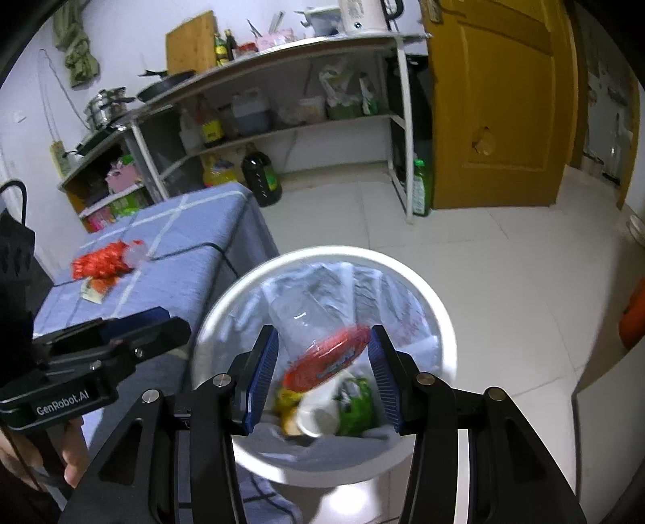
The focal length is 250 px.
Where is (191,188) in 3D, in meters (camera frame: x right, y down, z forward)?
(-0.681, -0.434, 1.125)

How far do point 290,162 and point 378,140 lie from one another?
0.475m

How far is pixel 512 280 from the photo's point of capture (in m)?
0.660

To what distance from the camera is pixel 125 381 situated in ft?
0.574

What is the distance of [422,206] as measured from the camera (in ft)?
3.018

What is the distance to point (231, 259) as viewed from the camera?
0.336m

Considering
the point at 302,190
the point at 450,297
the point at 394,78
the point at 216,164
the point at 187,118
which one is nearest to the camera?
the point at 450,297

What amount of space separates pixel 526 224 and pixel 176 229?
4.163ft

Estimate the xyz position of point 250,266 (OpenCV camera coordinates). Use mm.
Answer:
(-114, -8, 391)

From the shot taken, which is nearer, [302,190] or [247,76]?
[247,76]

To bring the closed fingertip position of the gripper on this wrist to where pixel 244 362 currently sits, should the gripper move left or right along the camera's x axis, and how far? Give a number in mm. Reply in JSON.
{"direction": "left", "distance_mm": 32}

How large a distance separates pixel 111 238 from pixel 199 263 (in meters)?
0.387

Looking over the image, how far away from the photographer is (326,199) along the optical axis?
1.186 meters

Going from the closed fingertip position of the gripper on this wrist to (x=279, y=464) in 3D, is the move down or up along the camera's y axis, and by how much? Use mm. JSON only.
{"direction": "down", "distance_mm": 110}

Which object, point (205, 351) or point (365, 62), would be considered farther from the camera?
point (365, 62)

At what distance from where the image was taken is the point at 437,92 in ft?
2.067

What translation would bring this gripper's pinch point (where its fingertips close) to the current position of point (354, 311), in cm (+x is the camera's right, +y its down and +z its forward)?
(4.2, 1.5, 18.6)

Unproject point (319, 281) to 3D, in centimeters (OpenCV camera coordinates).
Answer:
(-0.2, 1.2, 30.4)

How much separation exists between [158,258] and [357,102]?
3.112 ft

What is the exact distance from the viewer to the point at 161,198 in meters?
0.896

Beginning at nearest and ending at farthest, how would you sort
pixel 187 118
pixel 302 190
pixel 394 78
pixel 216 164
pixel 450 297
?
1. pixel 450 297
2. pixel 394 78
3. pixel 187 118
4. pixel 216 164
5. pixel 302 190

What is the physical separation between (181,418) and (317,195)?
1.246 meters

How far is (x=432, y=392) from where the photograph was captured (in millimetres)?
67

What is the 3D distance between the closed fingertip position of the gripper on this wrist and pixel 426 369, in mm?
126

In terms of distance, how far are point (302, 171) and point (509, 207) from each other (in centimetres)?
109.7

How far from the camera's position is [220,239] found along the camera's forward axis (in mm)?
324

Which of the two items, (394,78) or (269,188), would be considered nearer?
(394,78)
